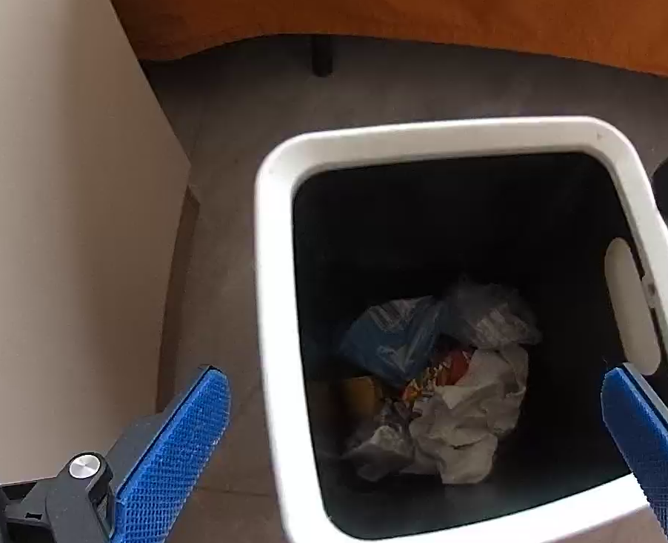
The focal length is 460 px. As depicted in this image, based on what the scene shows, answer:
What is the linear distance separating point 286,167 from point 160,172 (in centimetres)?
23.1

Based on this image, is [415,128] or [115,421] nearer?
[415,128]

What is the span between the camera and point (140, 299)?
37.1cm

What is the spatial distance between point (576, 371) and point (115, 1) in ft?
1.89

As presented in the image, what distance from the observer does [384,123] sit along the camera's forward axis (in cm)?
58.0

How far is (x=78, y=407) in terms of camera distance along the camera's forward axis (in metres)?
0.27

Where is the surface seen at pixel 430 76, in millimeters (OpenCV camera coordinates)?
(133, -281, 603)

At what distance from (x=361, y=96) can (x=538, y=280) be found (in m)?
0.38

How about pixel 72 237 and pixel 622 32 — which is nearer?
pixel 72 237

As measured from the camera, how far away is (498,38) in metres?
0.45

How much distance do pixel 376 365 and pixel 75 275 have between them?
0.838 ft

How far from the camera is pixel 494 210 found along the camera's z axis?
0.913ft

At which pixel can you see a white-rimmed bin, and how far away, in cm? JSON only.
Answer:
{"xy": [278, 344], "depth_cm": 18.5}

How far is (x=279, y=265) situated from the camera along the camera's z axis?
19.8 centimetres

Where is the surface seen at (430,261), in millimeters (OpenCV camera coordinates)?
(73, -7, 342)

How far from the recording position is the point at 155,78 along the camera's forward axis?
64.0 cm

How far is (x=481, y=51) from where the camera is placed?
2.018 ft
